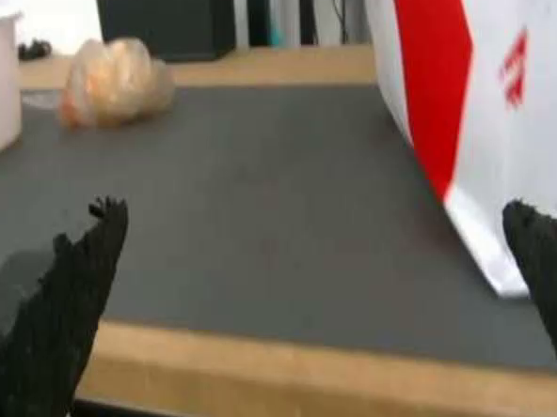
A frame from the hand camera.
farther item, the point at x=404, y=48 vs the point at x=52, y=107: the point at x=52, y=107
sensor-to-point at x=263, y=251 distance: 29.1 cm
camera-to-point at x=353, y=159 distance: 39.4 cm
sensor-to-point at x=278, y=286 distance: 25.9 cm
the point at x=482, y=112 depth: 20.4 cm
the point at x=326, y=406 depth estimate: 20.5 cm
